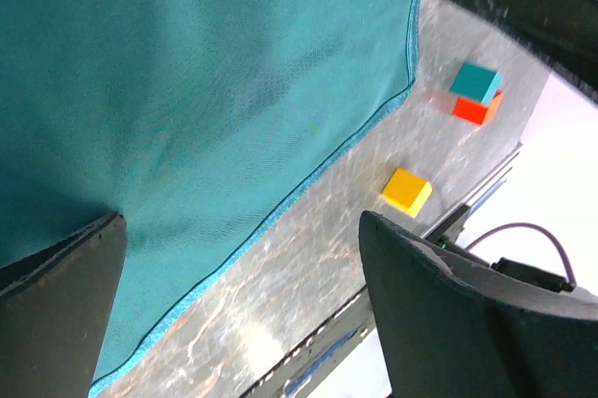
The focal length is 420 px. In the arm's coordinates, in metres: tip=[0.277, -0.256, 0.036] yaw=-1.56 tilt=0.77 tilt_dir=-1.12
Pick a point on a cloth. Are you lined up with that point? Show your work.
Cloth: pixel (80, 77)
Where the gripper would land if it went straight down: (189, 185)
Gap right in the picture ≈ -0.035 m
Gap up in the picture ≈ 0.055 m
Picture right, in the arm's axes = (cos(yaw), sin(yaw)) = (cos(-1.56), sin(-1.56)) = (0.011, -1.000)
Picture up, in the arm's axes = (-sin(yaw), cos(yaw)) = (1.000, 0.011)
Move = gap right · picture right + gap up · picture up = -0.035 · (0.011, -1.000) + 0.055 · (1.000, 0.011) = (0.055, 0.036) m
New position = tip + move = (0.277, -0.256) + (0.055, 0.036) = (0.332, -0.220) m
Length of the move = √(0.055² + 0.036²) = 0.066 m
Lined up (within 0.02 m)? 0.066 ≥ 0.02, so no
